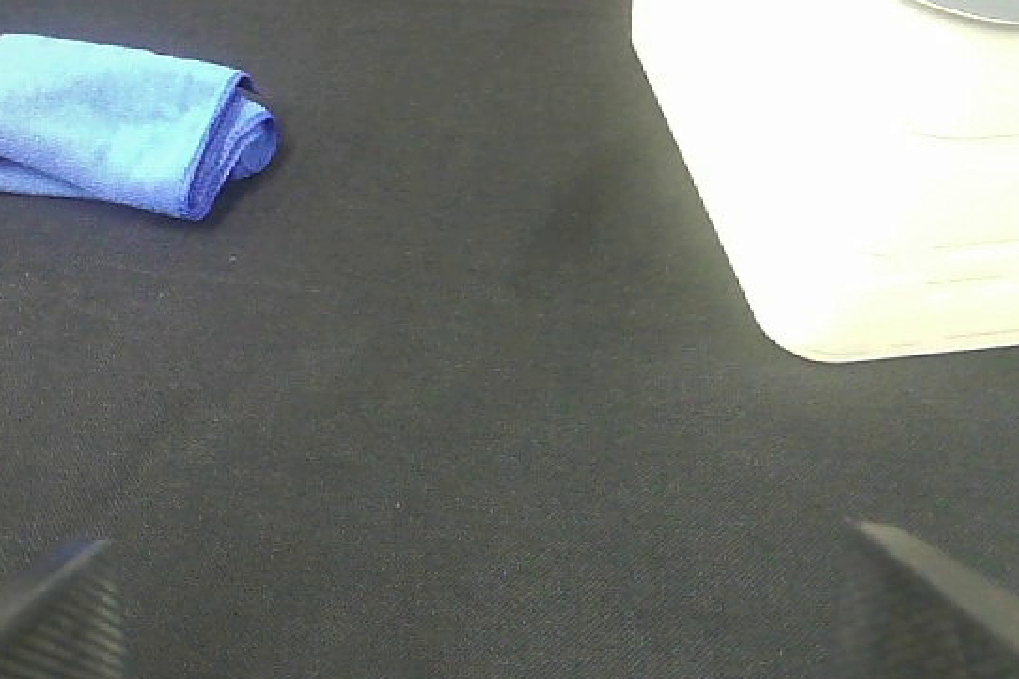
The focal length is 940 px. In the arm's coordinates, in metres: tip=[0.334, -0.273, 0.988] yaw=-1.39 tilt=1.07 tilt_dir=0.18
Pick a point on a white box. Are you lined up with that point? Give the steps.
White box: pixel (845, 164)
Going straight down, the gripper lands: below the picture
Offset right in the picture ≈ 0.138 m
Offset up in the picture ≈ 0.214 m
Picture right, in the arm's axes = (cos(yaw), sin(yaw)) = (cos(-1.39), sin(-1.39)) = (0.180, -0.984)
Picture up, in the arm's axes = (-sin(yaw), cos(yaw)) = (0.984, 0.180)
Move = offset right · picture right + offset up · picture up = 0.138 · (0.180, -0.984) + 0.214 · (0.984, 0.180) = (0.235, -0.097) m
Goal = tip + move = (0.334, -0.273) + (0.235, -0.097) = (0.569, -0.370) m
Length of the move = √(0.235² + (-0.097)²) = 0.254 m
Lined up (within 0.02 m)? 0.254 ≥ 0.02, so no
